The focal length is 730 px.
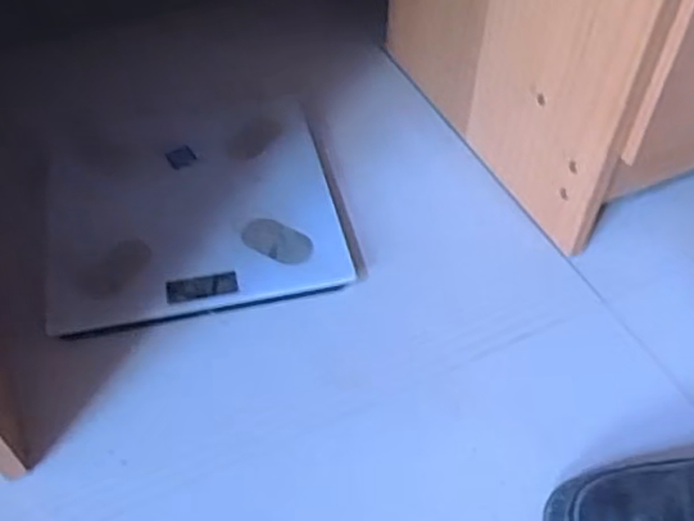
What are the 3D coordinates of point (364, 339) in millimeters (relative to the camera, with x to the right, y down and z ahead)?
(15, 65, 607)

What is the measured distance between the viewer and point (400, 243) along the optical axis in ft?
2.20

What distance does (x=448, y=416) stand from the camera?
1.905 ft

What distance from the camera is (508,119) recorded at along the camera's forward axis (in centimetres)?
67.8

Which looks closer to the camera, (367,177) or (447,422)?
(447,422)

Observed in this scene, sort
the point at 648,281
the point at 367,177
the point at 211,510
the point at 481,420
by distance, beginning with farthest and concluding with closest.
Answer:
the point at 367,177
the point at 648,281
the point at 481,420
the point at 211,510

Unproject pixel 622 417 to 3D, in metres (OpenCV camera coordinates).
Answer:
(0.217, 0.124, 0.576)

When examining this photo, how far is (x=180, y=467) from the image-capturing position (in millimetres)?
538

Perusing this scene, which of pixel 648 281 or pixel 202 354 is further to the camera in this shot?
pixel 648 281

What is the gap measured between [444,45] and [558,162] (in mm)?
197

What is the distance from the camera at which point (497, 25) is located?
2.100ft

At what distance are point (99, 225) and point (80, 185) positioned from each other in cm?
5.4

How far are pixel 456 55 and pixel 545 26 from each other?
0.518ft

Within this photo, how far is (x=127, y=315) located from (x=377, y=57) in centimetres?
44.5

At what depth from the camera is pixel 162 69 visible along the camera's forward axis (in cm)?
90.3

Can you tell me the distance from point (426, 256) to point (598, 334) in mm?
161

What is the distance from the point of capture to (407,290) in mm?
636

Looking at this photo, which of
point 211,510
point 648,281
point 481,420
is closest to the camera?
point 211,510

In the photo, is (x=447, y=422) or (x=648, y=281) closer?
(x=447, y=422)

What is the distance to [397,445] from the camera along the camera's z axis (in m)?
0.57

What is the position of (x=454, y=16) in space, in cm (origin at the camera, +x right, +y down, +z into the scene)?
(10.4, -23.5, 70.3)

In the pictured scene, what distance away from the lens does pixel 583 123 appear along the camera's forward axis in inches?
22.88

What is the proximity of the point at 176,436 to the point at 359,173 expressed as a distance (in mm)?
317
